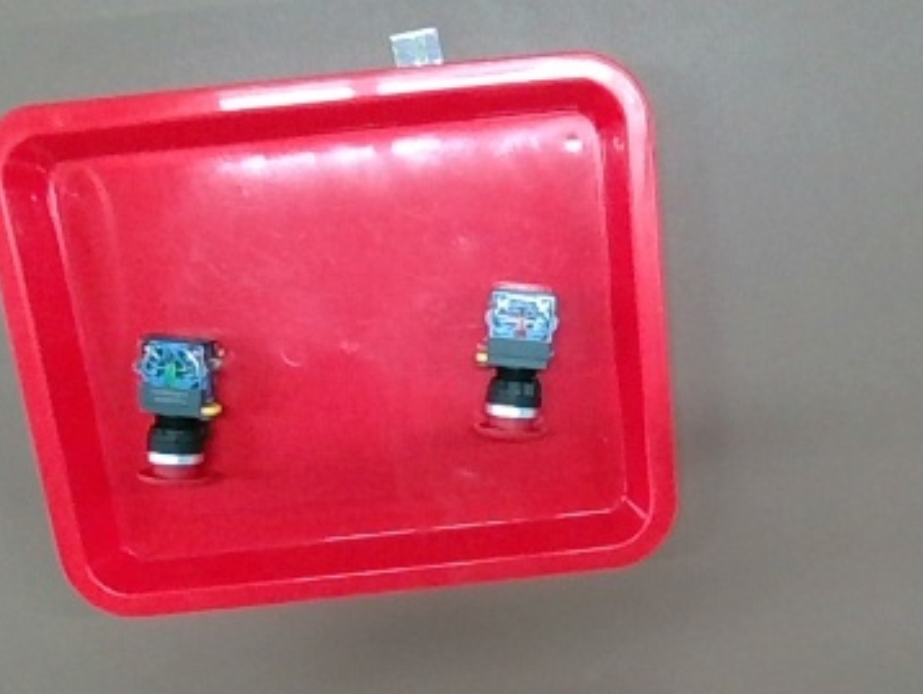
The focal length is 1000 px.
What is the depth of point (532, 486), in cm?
55.9
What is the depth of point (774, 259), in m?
0.54
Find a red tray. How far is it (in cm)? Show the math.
Pixel: (341, 496)
Endpoints: (17, 368), (663, 303)
Apparent span = √((663 − 17)² + (368 − 303)²) = 649 px
Actual span ≈ 33.0 cm
Depth = focal length × actual span / apparent span = 1000 × 33.0 / 649 = 50.8 cm
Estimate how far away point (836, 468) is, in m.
0.56
